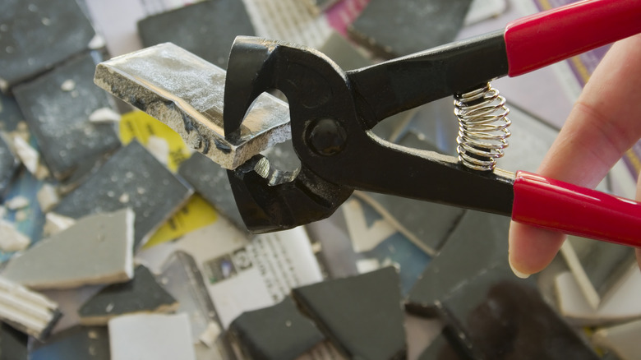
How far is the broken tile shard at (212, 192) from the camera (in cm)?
49.1
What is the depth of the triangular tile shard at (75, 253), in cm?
46.5
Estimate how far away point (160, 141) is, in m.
0.519
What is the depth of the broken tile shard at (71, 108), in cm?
50.3
